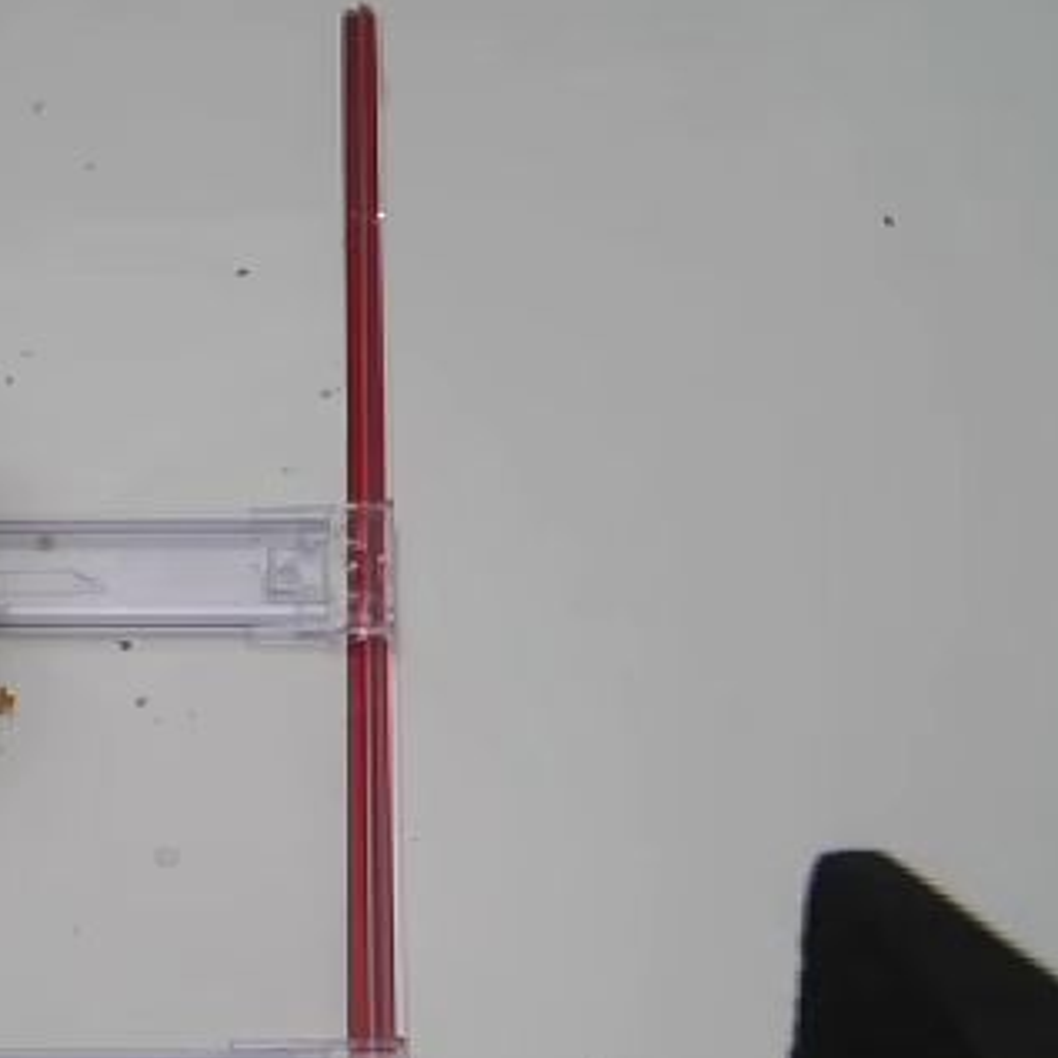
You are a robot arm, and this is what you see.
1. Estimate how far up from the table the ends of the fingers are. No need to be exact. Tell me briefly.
The drop is 9 in.
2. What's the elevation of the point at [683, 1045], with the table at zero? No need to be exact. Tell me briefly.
It's 0 in up.
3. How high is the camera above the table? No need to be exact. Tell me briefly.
It's 13 in up.
